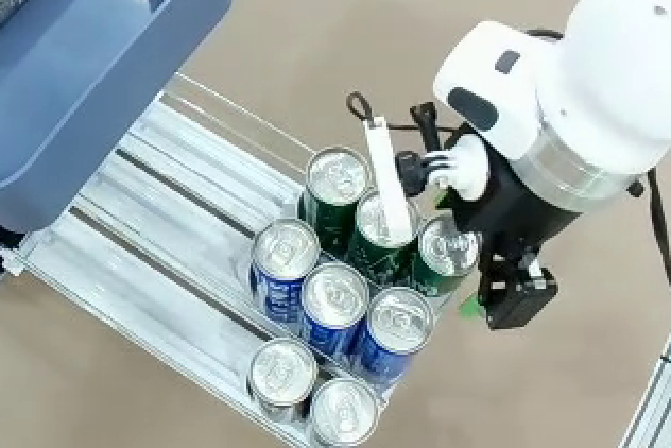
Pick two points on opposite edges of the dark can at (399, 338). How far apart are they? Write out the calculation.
Physical size ≈ 4.6 cm
Edges: (363, 326), (421, 346)
Size in pixels = √((421 − 363)² + (346 − 326)²) = 61 px
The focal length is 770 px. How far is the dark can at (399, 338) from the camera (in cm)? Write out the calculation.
Depth = focal length × physical size ÷ size in pixels = 770 × 4.6 ÷ 61 = 58.1 cm
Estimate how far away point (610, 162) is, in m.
0.366
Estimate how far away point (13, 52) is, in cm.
57.0
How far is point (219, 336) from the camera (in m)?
0.701
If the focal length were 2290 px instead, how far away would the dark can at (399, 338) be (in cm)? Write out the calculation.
Depth = focal length × physical size ÷ size in pixels = 2290 × 4.6 ÷ 61 = 172.7 cm
